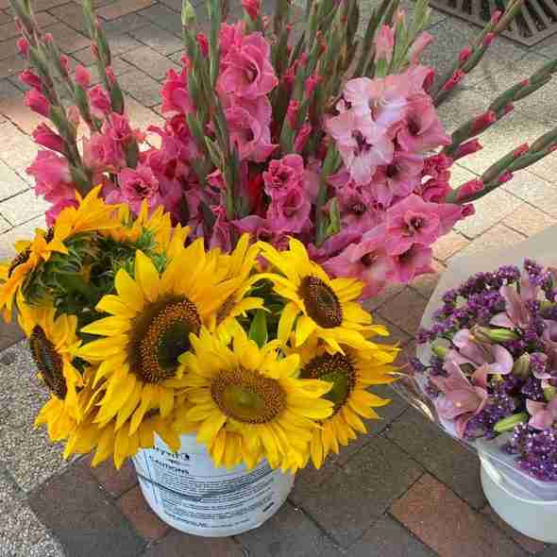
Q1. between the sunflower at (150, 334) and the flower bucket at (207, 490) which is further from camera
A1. flower bucket

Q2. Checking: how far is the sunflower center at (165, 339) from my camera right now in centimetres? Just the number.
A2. 106

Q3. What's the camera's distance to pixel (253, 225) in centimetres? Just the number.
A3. 120

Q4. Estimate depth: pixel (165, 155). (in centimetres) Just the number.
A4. 123

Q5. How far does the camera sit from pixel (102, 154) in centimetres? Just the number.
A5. 122

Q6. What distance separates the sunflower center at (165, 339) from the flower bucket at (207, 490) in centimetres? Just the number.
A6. 41

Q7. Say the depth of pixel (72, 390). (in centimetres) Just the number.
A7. 104

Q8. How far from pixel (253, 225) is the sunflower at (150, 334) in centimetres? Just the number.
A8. 21

